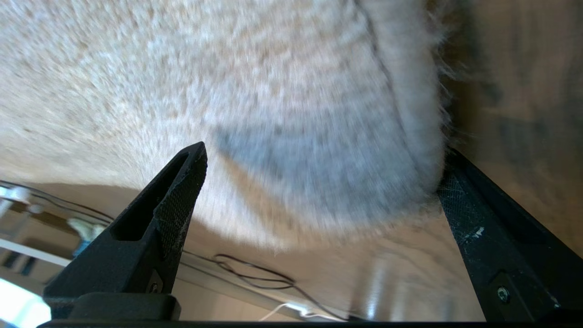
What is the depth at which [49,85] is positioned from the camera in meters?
0.18

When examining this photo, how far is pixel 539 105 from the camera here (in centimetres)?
9.1

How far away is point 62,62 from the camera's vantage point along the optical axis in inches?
5.72

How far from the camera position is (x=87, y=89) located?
0.529ft

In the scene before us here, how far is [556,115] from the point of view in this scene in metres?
0.09

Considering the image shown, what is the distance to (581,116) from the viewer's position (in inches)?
3.51

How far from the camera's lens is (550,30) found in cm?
7.2

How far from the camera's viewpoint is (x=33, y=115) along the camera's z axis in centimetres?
23.4

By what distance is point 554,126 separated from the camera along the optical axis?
0.314 ft
